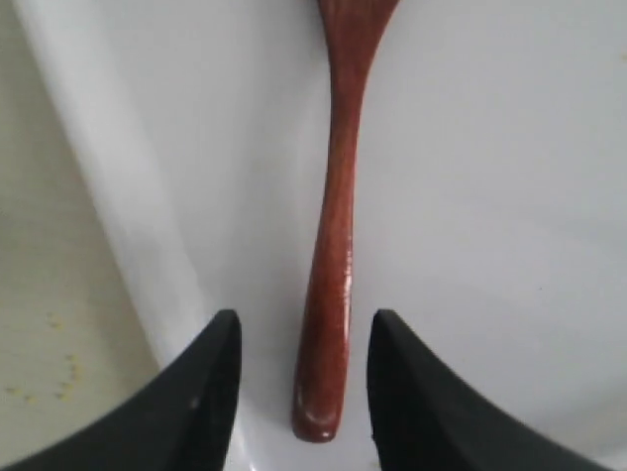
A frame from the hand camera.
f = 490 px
From the viewpoint of this photo, the point at (x=438, y=374) is 8.9 centimetres away.
The depth of the point at (x=152, y=436) is 6.8 centimetres.
The z-distance from the camera to the point at (x=312, y=197) is 15.1 centimetres.
The camera is separated from the point at (x=493, y=320) by 15.9 centimetres.
Seen from the camera, the point at (x=359, y=435) lies at a depth of 16.1 centimetres.
The camera is separated from the point at (x=60, y=154) by 14.7 centimetres.
The point at (x=590, y=400) has a depth from the camera of 16.2 centimetres.
